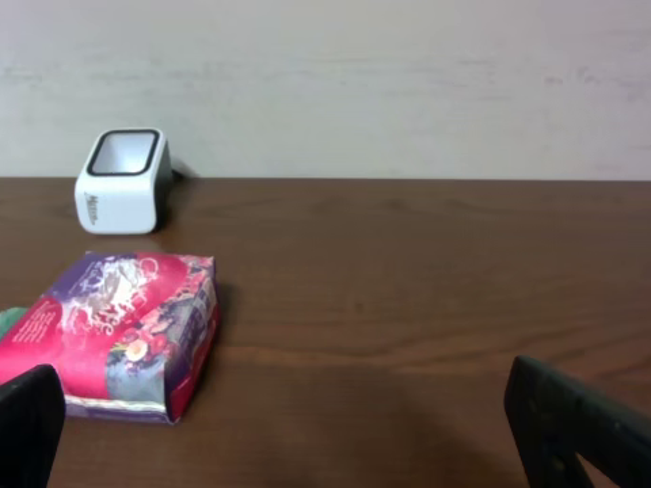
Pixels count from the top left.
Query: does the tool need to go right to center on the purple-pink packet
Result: no
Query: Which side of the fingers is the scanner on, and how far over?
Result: About 168 mm to the left.
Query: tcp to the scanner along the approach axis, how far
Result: Roughly 378 mm.
